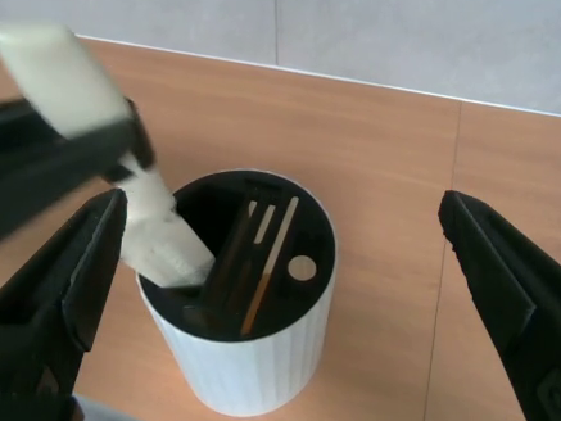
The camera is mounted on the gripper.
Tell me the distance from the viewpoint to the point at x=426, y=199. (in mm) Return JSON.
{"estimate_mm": 587}
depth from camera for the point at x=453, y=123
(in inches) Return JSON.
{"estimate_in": 26.5}
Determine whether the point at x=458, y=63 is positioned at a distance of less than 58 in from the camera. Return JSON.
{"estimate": true}
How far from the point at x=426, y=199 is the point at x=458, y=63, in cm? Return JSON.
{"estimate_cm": 22.7}
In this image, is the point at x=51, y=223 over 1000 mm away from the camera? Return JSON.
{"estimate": false}
